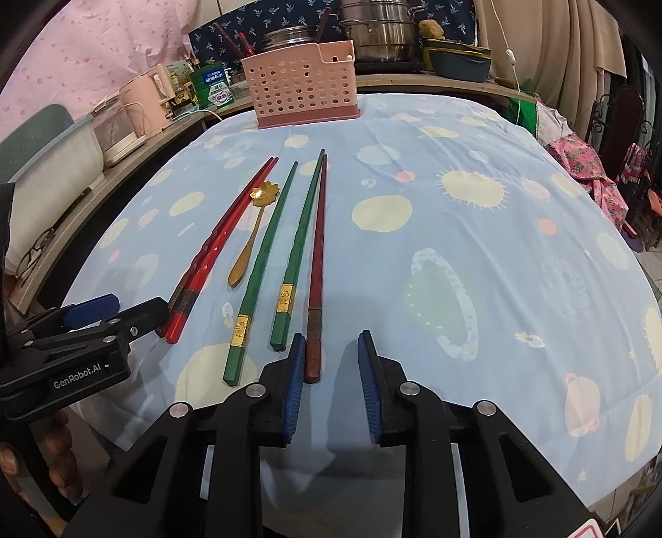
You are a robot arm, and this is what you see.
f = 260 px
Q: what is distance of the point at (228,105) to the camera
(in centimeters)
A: 68.5 cm
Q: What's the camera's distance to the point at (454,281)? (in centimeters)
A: 13.9 cm
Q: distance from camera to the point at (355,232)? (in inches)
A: 6.9 in
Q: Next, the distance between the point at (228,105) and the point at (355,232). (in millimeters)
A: 846 mm
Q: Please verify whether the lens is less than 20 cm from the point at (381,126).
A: No
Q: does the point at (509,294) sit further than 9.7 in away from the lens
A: No
